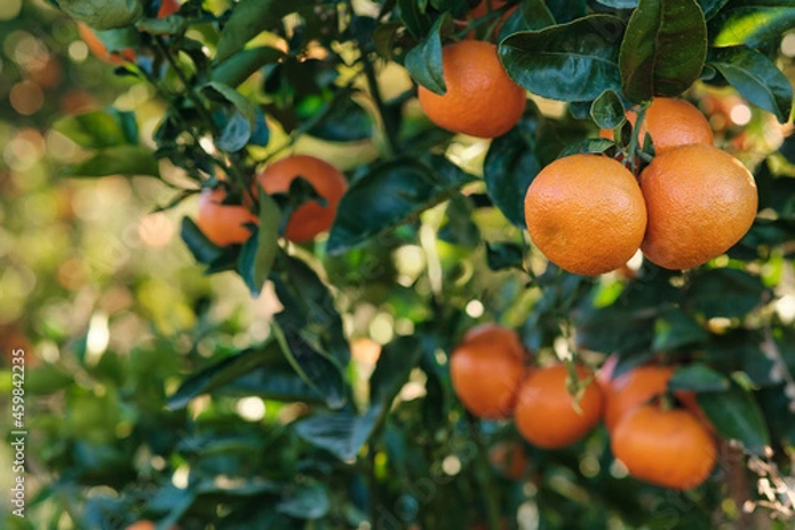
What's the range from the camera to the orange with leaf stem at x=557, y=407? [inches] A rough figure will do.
40

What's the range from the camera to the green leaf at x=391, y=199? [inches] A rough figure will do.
36

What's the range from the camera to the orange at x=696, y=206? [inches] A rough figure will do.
29

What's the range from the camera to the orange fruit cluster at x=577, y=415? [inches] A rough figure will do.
40

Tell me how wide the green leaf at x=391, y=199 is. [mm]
39

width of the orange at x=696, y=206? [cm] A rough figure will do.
7

